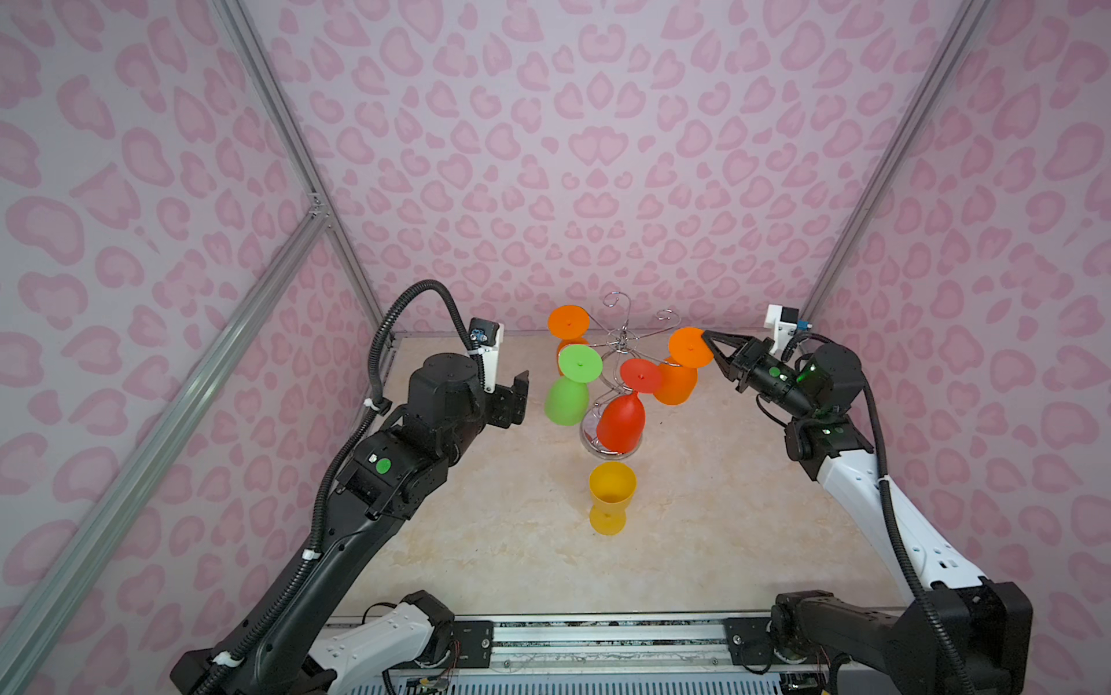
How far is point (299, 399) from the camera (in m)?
0.900
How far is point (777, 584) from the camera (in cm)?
81.7
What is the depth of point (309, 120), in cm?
83.4
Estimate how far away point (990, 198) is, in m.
0.712
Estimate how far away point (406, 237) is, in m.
1.029
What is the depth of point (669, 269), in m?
1.110
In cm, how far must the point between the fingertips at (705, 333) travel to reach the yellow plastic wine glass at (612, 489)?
35.2
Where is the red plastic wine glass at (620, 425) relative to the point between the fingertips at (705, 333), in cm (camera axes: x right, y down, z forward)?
-13.5, 15.9, 5.3
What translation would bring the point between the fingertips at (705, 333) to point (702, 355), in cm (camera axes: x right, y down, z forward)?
-0.9, 3.7, -1.5
